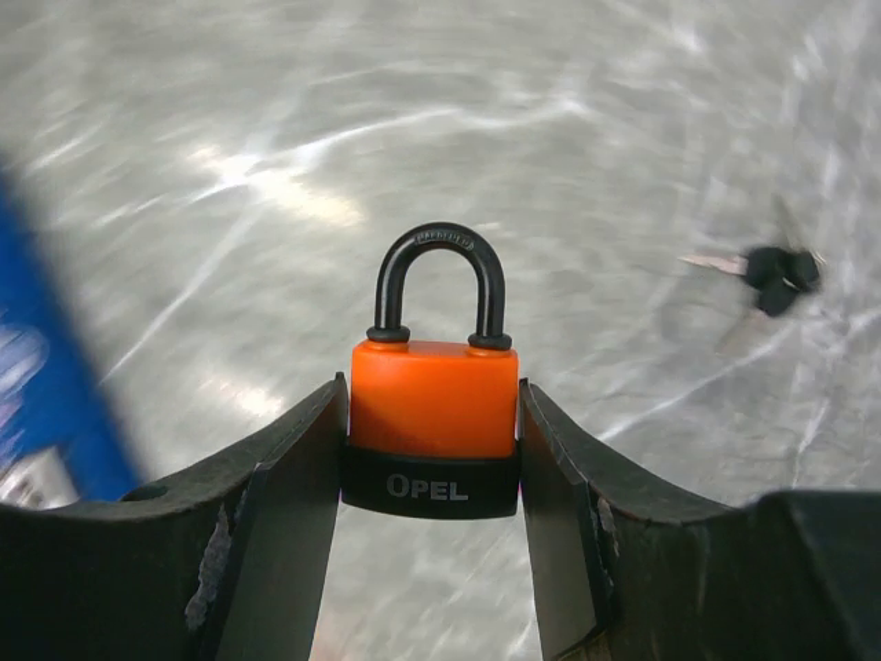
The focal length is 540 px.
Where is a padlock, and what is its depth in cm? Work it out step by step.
Pixel: (430, 453)
Opposite edges: (427, 516), (447, 224)
Size in pixels = √((447 − 427)² + (516 − 224)²) = 293 px
Physical size ≈ 7.2 cm
Distance = focal length × physical size / size in pixels = 540 × 7.2 / 293 = 13.3 cm
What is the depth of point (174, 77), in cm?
28.8
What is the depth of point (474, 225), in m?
0.290
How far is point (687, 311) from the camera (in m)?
0.290
